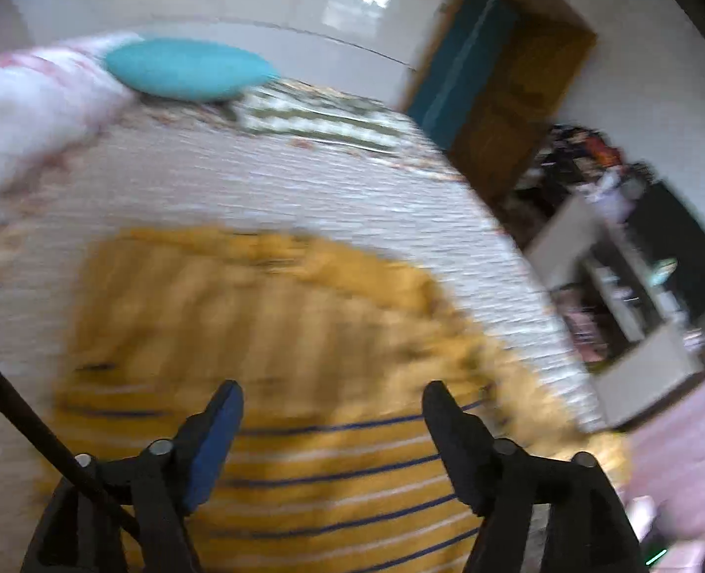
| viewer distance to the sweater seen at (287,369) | 25.3cm |
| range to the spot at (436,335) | 33.5cm |
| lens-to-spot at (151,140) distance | 45.3cm |
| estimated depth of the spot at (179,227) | 33.7cm |
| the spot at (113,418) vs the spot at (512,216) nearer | The spot at (113,418) |
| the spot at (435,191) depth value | 69.2cm |
